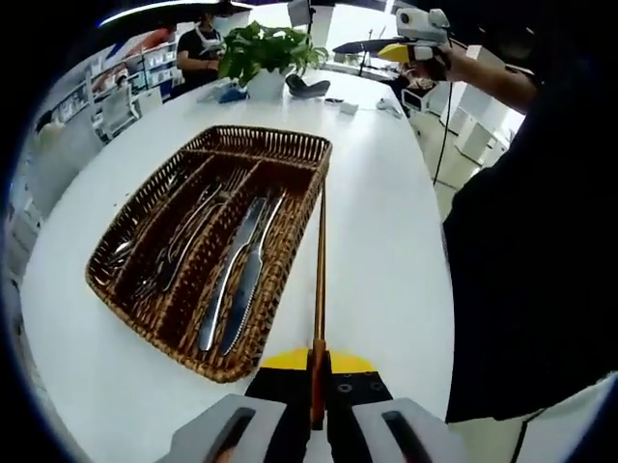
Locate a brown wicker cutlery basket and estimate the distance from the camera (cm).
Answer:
(295, 223), 19.6 cm

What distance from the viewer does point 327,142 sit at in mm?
297

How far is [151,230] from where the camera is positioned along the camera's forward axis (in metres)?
0.176

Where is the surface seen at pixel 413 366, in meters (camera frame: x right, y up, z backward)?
(0.101, -0.126, -0.178)

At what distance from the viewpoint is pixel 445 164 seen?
2049 millimetres

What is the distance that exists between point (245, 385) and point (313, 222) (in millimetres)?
210

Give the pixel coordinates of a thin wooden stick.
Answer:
[320,280]

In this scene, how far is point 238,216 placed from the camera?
238 mm

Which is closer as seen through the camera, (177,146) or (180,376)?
(180,376)

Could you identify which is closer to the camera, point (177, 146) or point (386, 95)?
point (177, 146)

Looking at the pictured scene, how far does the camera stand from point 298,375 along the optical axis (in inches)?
2.97

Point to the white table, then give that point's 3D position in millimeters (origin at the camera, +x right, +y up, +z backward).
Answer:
(386, 222), at (97, 41, -286)

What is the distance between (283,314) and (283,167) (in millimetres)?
190

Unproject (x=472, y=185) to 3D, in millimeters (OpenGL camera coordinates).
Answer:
(236, 100, -239)

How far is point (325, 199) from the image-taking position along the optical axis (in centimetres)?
29.4

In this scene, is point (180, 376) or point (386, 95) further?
point (386, 95)

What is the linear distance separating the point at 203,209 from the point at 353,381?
269 millimetres

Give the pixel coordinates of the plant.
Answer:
[266,48]

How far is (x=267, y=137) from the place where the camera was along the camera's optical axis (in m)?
0.317

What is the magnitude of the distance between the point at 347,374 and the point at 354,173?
332 millimetres

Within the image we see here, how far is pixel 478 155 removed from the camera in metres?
2.340
